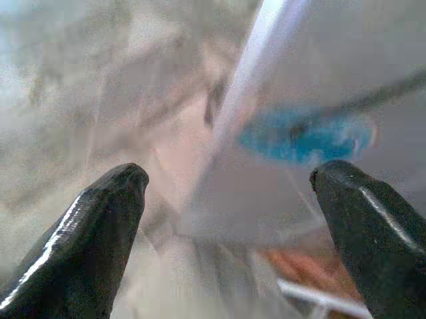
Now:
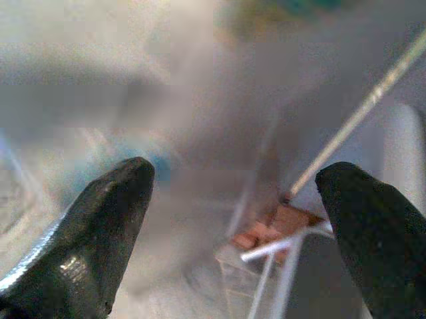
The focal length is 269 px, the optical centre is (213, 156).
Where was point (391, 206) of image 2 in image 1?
on the gripper
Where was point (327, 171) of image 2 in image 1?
on the gripper
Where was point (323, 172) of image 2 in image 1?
on the gripper
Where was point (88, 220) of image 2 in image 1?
on the gripper
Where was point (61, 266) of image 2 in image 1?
on the gripper
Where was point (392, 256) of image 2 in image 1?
on the gripper
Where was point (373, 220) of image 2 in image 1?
on the gripper
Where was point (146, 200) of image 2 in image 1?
on the gripper
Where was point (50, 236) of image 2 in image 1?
on the gripper
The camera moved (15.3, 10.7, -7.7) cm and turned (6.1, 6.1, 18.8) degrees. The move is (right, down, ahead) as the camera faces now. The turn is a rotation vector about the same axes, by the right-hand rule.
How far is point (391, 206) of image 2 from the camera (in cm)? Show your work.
Same point in image 1: it moves with the camera, so can't triangulate
Depth by eye ≈ 6.8 cm
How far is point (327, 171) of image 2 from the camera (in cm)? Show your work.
Same point in image 1: it moves with the camera, so can't triangulate
Depth by eye ≈ 9.8 cm
